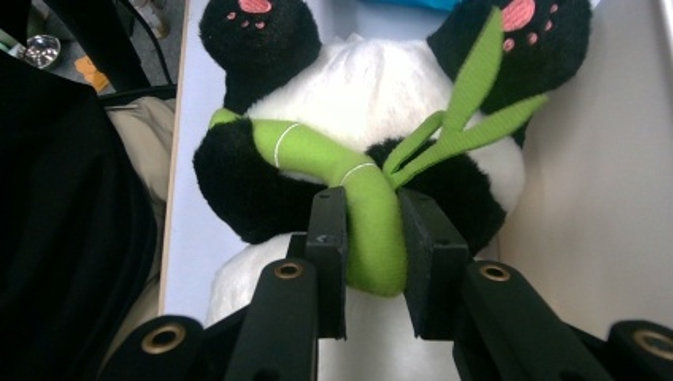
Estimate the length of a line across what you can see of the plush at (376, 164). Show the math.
Actual size ≈ 14.1 cm
Edge pixels: (194, 164), (523, 164)
Size in the image = 523 - 194 = 329 px
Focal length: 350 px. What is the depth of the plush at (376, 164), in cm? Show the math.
Distance from the camera = focal length · actual size / size in the image = 350 · 14.1 / 329 = 15.0 cm
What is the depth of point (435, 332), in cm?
7.8
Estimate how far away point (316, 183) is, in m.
0.133
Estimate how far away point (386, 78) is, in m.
0.144
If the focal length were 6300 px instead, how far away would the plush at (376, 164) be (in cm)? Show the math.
Distance from the camera = focal length · actual size / size in the image = 6300 · 14.1 / 329 = 270.0 cm
